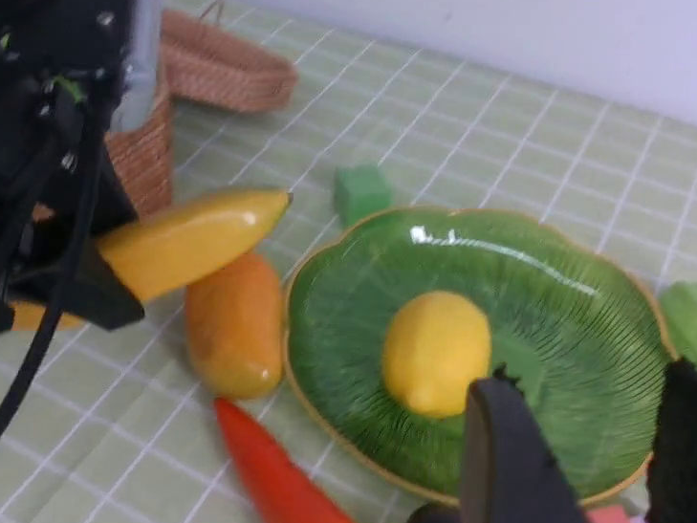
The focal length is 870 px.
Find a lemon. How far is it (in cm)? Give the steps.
Position in the image: (438, 338)
Edges: (420, 414), (454, 294)
Apparent span = sqrt((454 - 420)^2 + (414 - 294)^2) = 125 px
Physical span: about 7.9 cm
Distance from the camera = focal length * physical span / apparent span = 870 * 7.9 / 125 = 55.0 cm
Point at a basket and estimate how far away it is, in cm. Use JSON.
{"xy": [229, 74], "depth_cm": 71.1}
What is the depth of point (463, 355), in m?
0.523
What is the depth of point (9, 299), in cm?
33.1
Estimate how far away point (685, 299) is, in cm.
58.4
